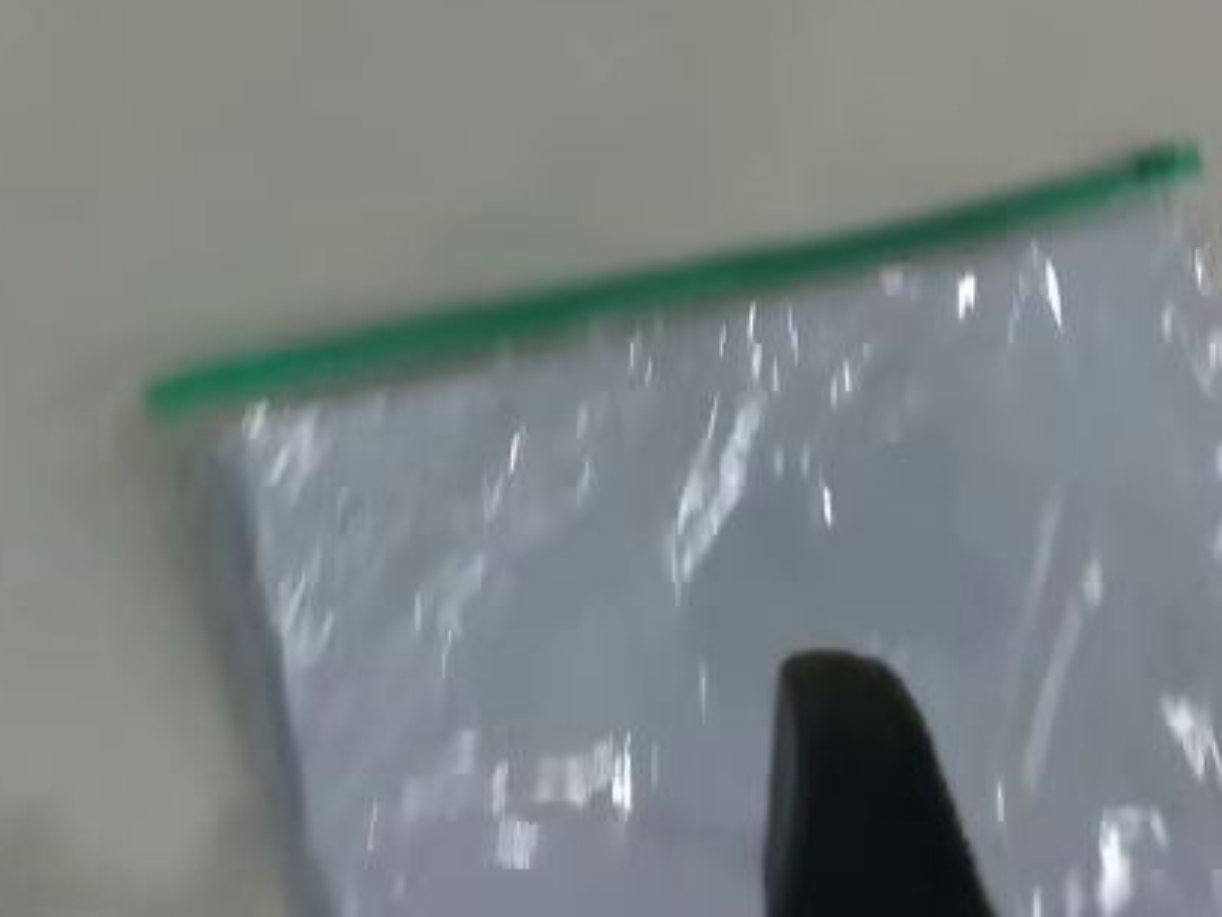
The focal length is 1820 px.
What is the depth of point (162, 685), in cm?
42.5
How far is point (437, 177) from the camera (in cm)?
46.6
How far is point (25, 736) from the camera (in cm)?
42.2
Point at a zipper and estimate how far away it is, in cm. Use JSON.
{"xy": [658, 294], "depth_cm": 45.8}
